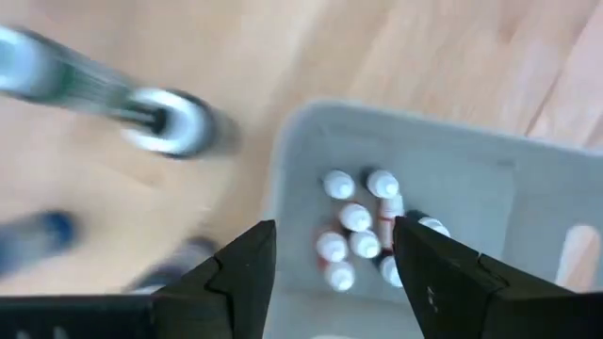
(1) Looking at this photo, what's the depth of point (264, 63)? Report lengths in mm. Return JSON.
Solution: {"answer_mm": 224}
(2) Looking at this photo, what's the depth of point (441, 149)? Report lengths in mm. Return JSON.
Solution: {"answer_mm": 234}
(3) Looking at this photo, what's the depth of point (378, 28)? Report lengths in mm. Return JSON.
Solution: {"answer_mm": 227}
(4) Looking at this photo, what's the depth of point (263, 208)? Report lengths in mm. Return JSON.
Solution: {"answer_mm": 232}
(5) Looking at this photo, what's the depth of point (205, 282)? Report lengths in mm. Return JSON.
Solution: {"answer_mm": 62}
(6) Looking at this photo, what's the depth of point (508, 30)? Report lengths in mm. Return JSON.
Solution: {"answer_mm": 233}
